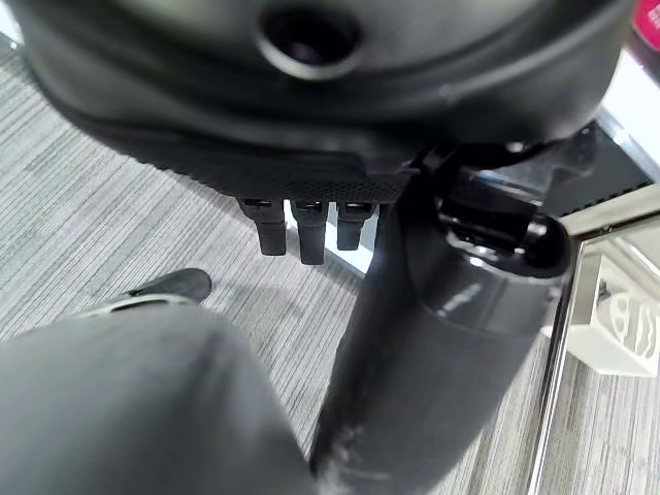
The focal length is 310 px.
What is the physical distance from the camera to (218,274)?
0.587 m

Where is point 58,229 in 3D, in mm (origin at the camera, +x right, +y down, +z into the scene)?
(-478, -51, 520)

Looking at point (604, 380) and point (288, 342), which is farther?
point (604, 380)

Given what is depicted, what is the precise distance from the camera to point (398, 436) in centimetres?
8.2

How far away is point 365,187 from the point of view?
0.254 feet

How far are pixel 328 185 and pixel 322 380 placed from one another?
23.58 inches

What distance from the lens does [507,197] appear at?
0.060 m

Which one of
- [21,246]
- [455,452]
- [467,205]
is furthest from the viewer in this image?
[21,246]

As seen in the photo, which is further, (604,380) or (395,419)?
(604,380)

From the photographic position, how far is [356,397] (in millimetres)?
85

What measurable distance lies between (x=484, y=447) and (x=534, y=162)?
828 millimetres

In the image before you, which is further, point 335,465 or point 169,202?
point 169,202

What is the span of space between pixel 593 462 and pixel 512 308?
1092 millimetres

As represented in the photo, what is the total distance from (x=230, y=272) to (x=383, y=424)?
0.562 m

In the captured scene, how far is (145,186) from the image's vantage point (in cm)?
57.6

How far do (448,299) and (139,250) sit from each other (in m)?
0.622

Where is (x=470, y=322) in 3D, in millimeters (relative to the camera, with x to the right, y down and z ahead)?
(25, 12, 62)

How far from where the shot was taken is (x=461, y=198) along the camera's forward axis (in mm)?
61

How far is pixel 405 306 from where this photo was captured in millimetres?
66

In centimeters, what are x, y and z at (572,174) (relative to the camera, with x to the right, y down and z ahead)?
(4.4, -1.7, 6.1)

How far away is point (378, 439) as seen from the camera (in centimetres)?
8.6

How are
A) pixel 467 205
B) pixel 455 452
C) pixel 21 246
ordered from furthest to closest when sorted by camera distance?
pixel 21 246 > pixel 455 452 > pixel 467 205

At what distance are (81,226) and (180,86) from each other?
64.1 centimetres
